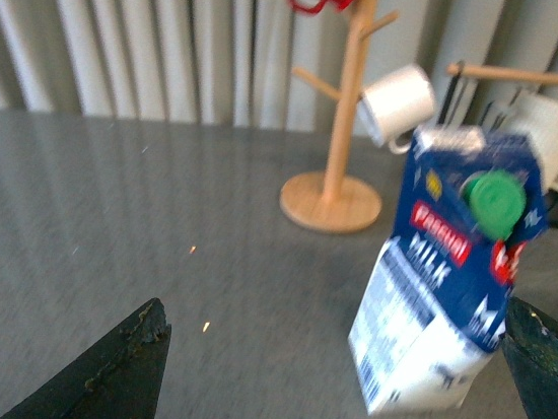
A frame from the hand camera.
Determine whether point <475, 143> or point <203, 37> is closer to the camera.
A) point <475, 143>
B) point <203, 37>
A) point <475, 143>

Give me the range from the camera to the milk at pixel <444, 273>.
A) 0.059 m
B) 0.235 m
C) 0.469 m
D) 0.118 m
B) 0.235 m

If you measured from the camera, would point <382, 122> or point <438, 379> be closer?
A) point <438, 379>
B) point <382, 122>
A) point <438, 379>

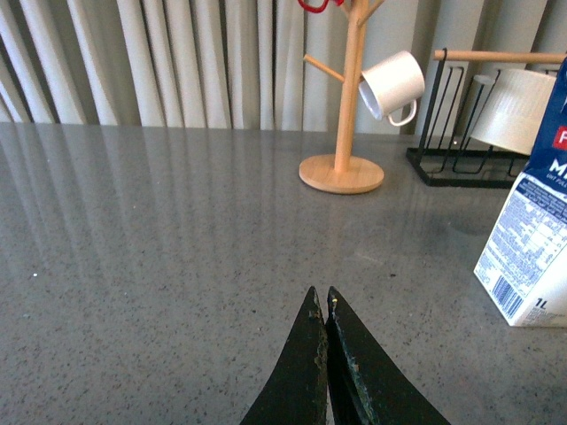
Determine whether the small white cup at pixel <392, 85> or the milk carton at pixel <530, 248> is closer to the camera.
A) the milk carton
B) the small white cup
A) the milk carton

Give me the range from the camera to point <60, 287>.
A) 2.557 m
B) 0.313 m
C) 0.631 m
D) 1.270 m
B) 0.313 m

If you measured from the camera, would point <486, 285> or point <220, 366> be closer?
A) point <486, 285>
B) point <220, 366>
B) point <220, 366>

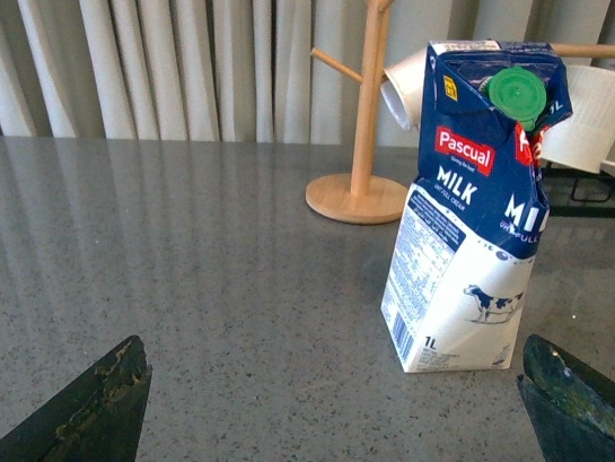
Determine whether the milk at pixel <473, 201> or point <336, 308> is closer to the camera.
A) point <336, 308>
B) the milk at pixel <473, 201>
B) the milk at pixel <473, 201>

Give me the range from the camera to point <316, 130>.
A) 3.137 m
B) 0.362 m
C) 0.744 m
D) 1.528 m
C) 0.744 m

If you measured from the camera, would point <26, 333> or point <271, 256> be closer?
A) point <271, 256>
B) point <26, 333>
B) point <26, 333>

